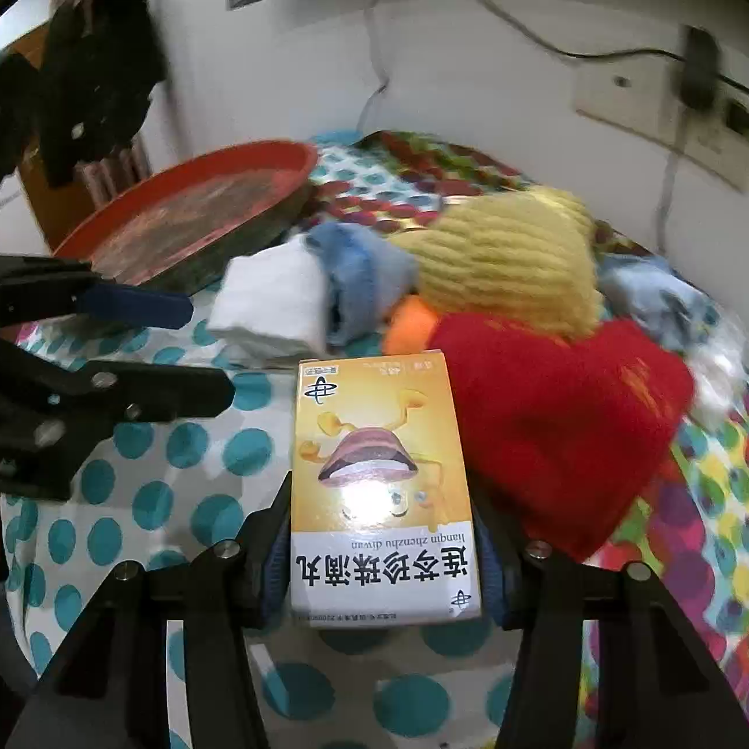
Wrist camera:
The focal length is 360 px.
After a left-right mirror of this image, would the part of the red cloth located at 569,429 sit in the right or left half?
[A] right
[B] left
=> B
If the camera pans left, will the yellow knitted toy located at 505,254 drift toward the middle of the frame?
[A] yes
[B] no
=> B
To push the red cloth located at 569,429 off the nearer of the photo's left and right edges, which side of it do I poke, left or right?
[A] right
[B] left
=> B
If you covered the left half of this photo with your hand, would most of the yellow knitted toy located at 505,254 still be visible?
[A] yes
[B] no
=> A
